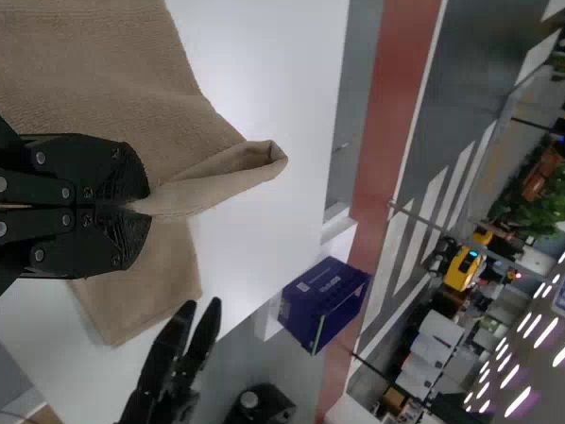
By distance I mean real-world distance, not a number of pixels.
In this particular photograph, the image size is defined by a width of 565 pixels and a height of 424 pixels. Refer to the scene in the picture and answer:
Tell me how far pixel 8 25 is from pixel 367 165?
2.820 metres

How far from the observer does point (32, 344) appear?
0.432 m

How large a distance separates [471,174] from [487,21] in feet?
10.629

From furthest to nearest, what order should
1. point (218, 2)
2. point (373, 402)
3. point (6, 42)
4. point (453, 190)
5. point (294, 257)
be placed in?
point (373, 402) > point (453, 190) > point (294, 257) > point (218, 2) > point (6, 42)

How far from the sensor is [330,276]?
243.7 cm

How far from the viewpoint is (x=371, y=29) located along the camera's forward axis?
2133 millimetres

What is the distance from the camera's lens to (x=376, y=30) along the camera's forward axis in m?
2.168

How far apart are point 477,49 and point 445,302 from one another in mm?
7284

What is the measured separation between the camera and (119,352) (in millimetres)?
551

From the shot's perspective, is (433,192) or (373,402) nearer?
(433,192)

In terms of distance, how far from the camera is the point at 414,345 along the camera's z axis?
843.8cm

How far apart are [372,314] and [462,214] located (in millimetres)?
3072

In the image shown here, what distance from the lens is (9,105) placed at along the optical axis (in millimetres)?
285

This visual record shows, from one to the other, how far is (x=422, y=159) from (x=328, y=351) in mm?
2540

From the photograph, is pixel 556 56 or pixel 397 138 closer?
pixel 397 138

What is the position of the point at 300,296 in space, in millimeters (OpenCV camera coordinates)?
(110, 506, 2245)

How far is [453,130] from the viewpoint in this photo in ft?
14.294

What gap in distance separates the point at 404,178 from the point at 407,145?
1.476 feet

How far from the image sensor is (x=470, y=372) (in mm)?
9805

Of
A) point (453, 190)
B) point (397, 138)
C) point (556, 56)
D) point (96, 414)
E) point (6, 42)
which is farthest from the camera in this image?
point (556, 56)

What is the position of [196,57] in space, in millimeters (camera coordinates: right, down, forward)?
(-100, -181, 427)

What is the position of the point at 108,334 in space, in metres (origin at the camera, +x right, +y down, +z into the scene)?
(-0.231, 0.163, 0.488)

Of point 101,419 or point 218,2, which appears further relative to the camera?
point 101,419
